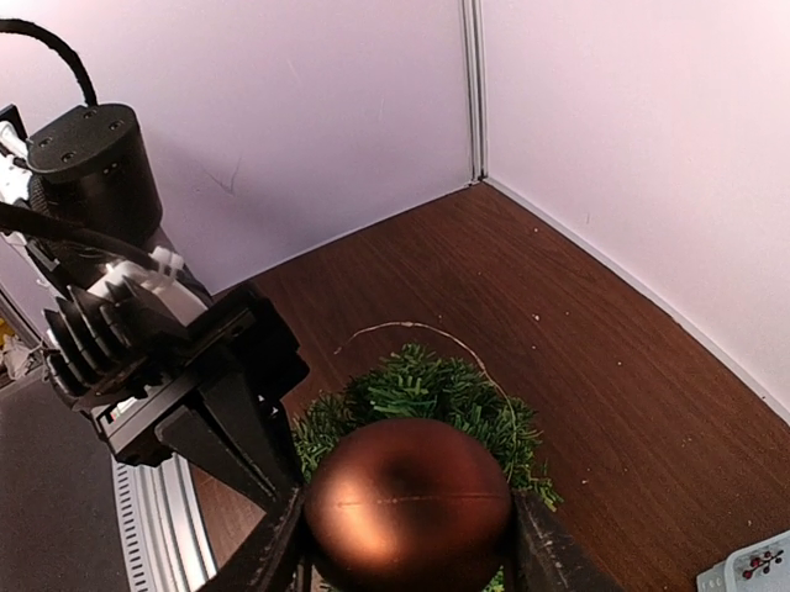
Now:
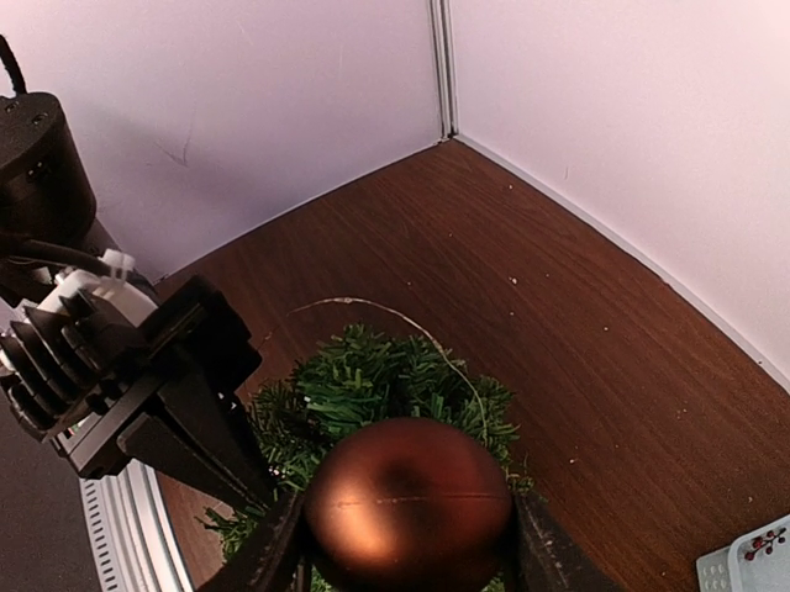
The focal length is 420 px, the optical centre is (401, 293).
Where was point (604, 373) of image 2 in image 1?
[616, 403]
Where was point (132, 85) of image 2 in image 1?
[188, 115]
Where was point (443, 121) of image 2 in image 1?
[474, 164]
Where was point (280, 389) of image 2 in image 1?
[332, 400]
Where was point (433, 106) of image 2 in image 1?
[465, 150]
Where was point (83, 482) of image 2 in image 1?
[118, 483]
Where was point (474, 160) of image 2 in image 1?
[502, 203]
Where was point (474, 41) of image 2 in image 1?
[506, 90]
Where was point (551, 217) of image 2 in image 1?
[572, 259]
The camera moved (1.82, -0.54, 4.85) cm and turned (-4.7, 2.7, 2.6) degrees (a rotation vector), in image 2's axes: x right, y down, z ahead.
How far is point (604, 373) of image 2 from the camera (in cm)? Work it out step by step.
Match in image 1: (616, 403)
Lens distortion: too large to triangulate
Estimated depth ≈ 44.3 cm
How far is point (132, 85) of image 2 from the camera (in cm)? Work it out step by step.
Match in image 1: (188, 115)
Lens distortion: too large to triangulate
Estimated depth ≈ 47.6 cm
